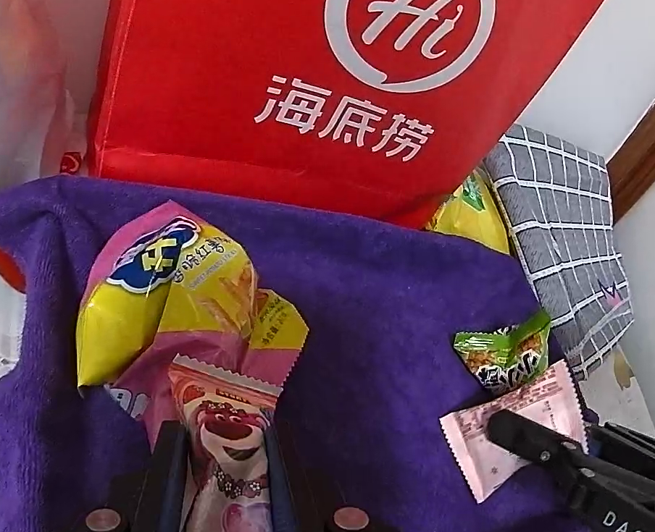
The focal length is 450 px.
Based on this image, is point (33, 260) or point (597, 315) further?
point (597, 315)

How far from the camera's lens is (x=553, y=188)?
0.416 m

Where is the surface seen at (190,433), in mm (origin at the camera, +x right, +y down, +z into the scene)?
(-35, 44, 107)

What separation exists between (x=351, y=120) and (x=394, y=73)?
0.033 metres

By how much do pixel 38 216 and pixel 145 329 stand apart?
7.8 cm

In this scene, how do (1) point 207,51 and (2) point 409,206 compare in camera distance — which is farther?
(2) point 409,206

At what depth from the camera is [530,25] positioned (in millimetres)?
189

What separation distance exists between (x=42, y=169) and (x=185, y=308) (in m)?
0.119

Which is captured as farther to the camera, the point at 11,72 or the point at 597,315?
the point at 597,315

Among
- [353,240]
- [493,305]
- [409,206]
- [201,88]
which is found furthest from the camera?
[493,305]

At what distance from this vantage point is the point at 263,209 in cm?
22.3

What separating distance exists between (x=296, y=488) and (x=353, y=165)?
0.184m

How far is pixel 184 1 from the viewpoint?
0.448 ft

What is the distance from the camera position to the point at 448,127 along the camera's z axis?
235mm

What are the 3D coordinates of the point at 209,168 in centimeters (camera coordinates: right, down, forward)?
(-5.6, -4.8, 20.7)

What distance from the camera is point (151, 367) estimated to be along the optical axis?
12.8cm

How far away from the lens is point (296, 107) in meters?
0.196

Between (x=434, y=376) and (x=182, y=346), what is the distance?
0.172 m

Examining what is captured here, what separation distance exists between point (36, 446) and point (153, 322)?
0.054 m

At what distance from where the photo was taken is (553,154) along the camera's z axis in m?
0.421

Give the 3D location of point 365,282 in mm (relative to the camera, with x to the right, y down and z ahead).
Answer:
(23, 10, 273)

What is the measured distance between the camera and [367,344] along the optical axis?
0.806ft

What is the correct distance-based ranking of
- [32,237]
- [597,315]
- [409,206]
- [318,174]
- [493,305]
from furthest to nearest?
[597,315]
[493,305]
[409,206]
[318,174]
[32,237]
